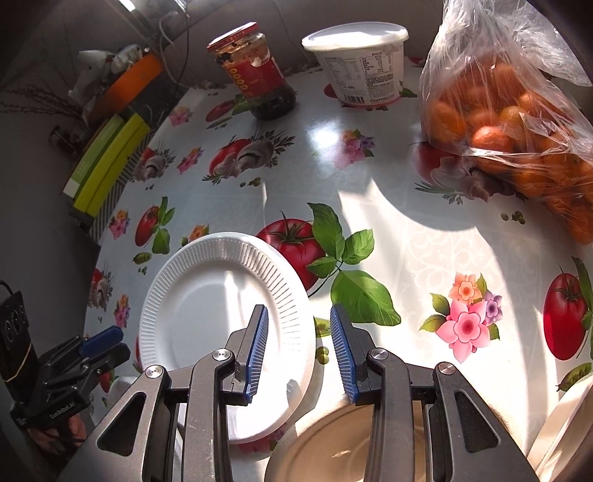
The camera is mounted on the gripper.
Question: Give the depth of point (178, 114) relative to the camera. [inches] Leave out the unit.
Answer: 14.7

Question: Give the depth of point (473, 357) relative to the camera. [inches] Leave out the unit.
Answer: 3.9

Question: Give the depth of point (233, 275) relative to the camera. [inches] Leave out the unit.
Answer: 7.3

Question: Give the depth of point (229, 382) relative to the camera. [inches] Leave out the unit.
Answer: 2.7

Question: Give the depth of point (136, 229) relative to the camera. [inches] Leave out the unit.
Answer: 12.1

